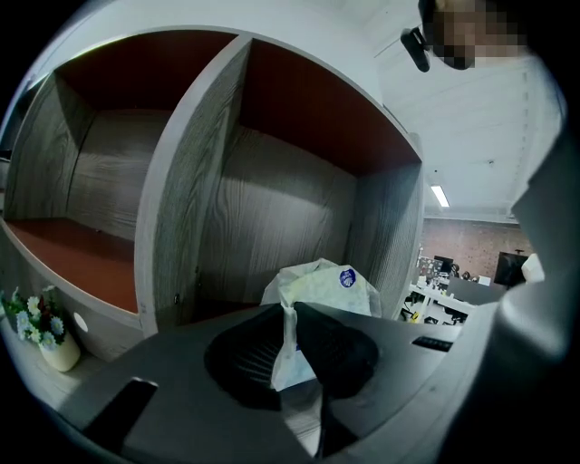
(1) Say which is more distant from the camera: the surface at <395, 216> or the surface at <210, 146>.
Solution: Seen from the camera, of the surface at <395, 216> and the surface at <210, 146> the further one is the surface at <395, 216>.
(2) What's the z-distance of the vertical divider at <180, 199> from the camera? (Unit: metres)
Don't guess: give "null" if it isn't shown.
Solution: The vertical divider at <180, 199> is at a depth of 0.071 metres.
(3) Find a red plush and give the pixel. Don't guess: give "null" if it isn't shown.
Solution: null
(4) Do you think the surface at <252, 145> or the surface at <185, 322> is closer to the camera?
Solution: From the camera's viewpoint, the closer of the surface at <252, 145> and the surface at <185, 322> is the surface at <185, 322>.
